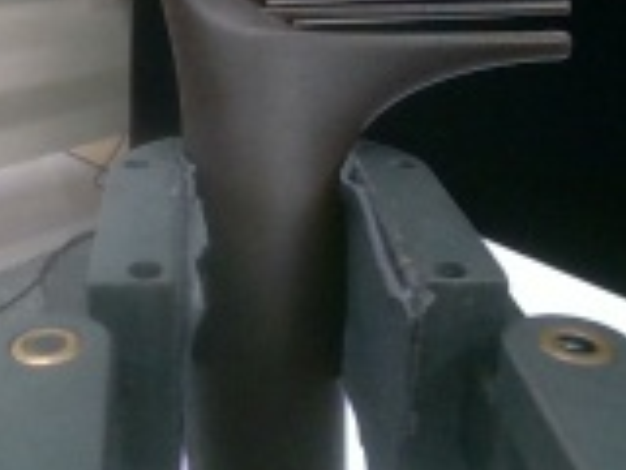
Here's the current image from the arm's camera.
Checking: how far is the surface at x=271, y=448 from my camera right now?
Approx. 10 centimeters.
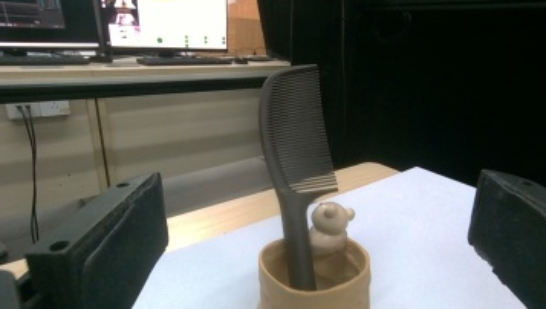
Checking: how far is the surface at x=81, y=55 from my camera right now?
Approx. 141 centimeters.
